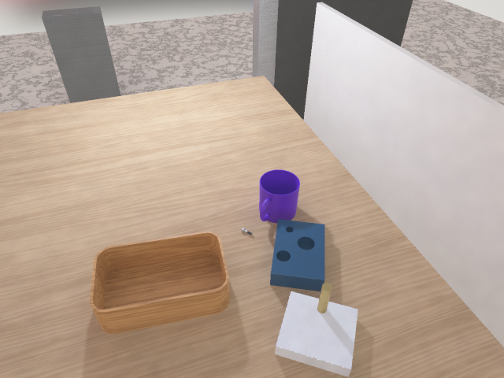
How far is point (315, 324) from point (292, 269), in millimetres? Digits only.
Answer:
108
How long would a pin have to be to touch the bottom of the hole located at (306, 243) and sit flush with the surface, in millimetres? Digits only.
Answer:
16
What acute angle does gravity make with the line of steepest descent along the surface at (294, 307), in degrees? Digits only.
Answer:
90
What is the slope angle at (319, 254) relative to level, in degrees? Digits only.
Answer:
0
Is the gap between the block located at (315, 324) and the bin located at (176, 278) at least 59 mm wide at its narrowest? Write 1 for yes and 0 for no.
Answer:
1
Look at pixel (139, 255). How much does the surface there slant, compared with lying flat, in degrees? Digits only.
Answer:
90
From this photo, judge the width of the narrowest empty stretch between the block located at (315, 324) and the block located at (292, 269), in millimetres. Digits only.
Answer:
25
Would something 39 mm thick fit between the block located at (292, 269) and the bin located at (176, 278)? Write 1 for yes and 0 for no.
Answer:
1
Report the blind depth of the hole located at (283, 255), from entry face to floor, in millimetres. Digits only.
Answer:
14
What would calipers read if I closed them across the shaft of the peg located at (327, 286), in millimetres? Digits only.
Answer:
16
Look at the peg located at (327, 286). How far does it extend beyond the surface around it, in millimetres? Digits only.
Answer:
64
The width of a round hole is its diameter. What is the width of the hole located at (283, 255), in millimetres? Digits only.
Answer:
27
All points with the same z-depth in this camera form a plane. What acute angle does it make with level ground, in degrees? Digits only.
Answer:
49
